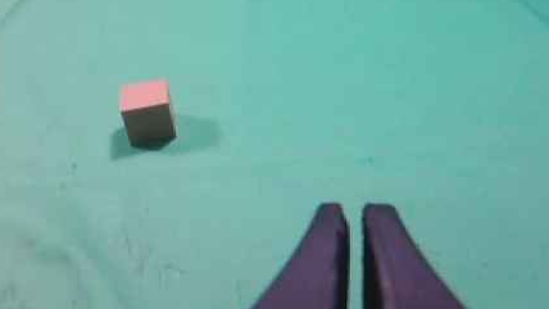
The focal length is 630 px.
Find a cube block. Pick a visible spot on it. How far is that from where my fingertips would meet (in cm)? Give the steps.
Where the fingertips would meet: pixel (350, 203), depth ≈ 12.1 cm
Cube block: pixel (146, 110), depth ≈ 41.7 cm
Forward = object depth - fingertip depth = 41.7 - 12.1 = 29.6 cm
Right of the fingertips ≈ -13.8 cm
Down from the fingertips ≈ 0.0 cm
Straight-line distance = sqrt(forward^2 + right^2 + down^2) = sqrt(29.6^2 + (-13.8)^2 + 0.0^2) = 32.7 cm
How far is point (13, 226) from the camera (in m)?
0.367
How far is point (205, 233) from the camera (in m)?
0.358
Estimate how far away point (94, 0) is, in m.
0.615
